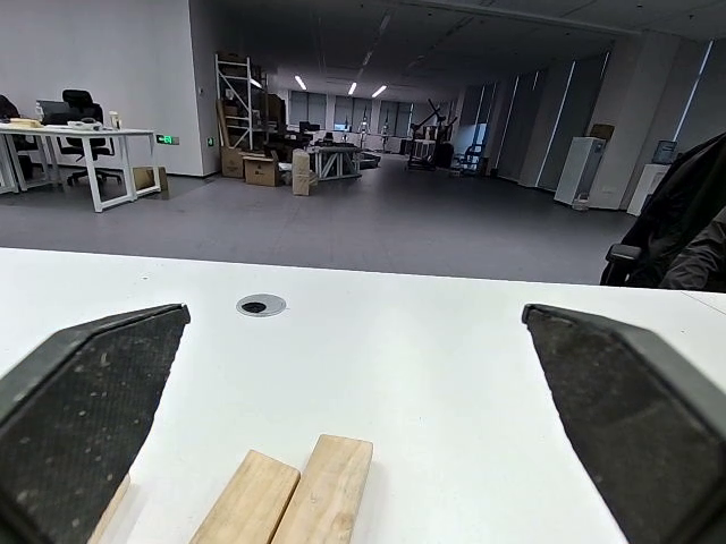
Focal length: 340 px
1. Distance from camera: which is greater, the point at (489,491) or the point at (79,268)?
Of the point at (489,491) and the point at (79,268), the one farther from the camera is the point at (79,268).
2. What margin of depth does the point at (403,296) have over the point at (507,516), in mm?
Measured from the camera, the point at (403,296) sits behind the point at (507,516) by 264 millimeters.
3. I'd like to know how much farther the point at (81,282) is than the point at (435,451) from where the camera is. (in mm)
The depth gap between the point at (435,451) and the farther point at (81,282) is 182 millimeters.
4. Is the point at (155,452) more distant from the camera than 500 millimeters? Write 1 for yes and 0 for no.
0
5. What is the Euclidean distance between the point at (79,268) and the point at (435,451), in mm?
Straight-line distance, the point at (79,268) to the point at (435,451): 508 millimeters.
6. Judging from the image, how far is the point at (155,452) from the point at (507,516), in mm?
The direct distance between the point at (155,452) and the point at (507,516) works out to 228 millimeters.
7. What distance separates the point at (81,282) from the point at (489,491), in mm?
The real-world distance between the point at (81,282) and the point at (489,491) is approximately 500 millimeters.
